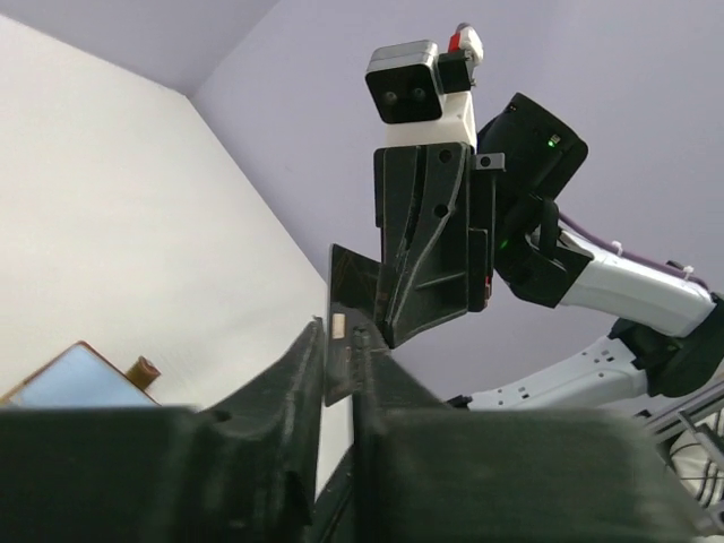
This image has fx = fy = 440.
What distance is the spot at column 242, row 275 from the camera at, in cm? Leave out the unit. 62.4
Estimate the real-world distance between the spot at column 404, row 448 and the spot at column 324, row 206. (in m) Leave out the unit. 0.862
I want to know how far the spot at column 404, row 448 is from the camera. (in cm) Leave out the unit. 3.2
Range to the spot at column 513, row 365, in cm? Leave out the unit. 81.9
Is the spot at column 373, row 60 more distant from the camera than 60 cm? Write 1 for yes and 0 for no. 0
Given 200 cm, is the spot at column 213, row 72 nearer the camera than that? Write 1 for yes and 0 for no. 1
